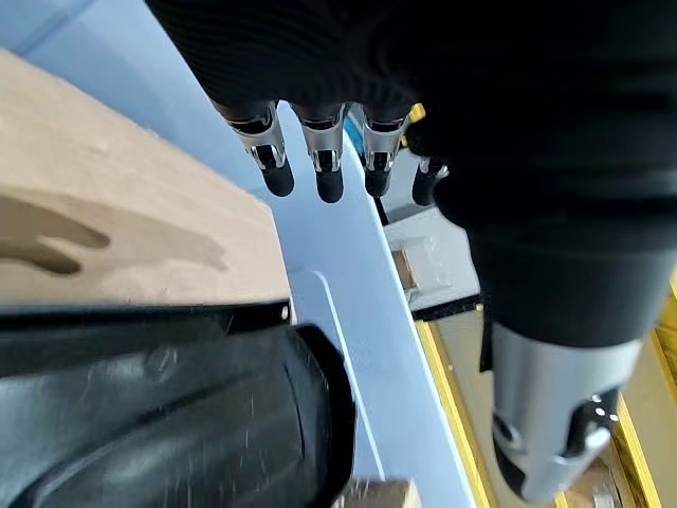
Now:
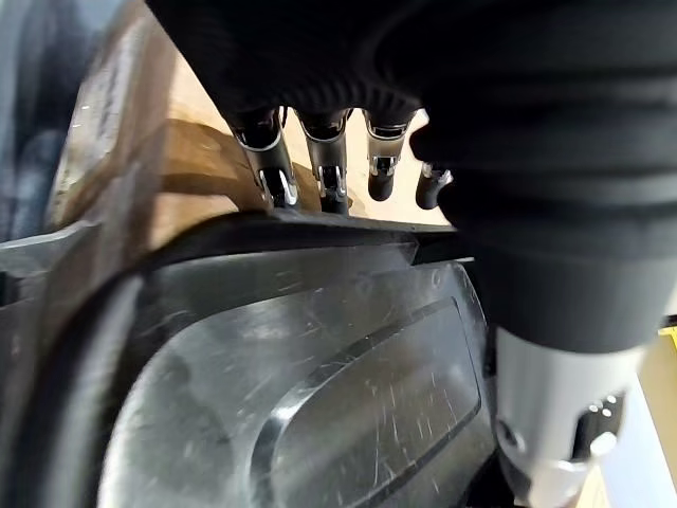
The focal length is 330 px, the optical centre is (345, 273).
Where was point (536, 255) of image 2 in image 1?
on the gripper
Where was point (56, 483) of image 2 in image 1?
out of view
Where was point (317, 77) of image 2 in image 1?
on the gripper
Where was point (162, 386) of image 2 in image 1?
out of view
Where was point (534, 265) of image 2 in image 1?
on the gripper
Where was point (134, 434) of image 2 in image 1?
out of view
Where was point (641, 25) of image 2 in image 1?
on the gripper
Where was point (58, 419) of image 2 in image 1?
out of view
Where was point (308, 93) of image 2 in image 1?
on the gripper
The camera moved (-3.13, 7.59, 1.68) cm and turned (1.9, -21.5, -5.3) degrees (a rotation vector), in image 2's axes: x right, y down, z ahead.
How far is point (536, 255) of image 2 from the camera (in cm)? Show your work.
Match in image 1: it moves with the camera, so can't triangulate
Estimated depth ≈ 5.7 cm
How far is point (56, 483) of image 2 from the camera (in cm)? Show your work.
Match in image 1: out of view, so can't triangulate
Estimated depth ≈ 7.1 cm
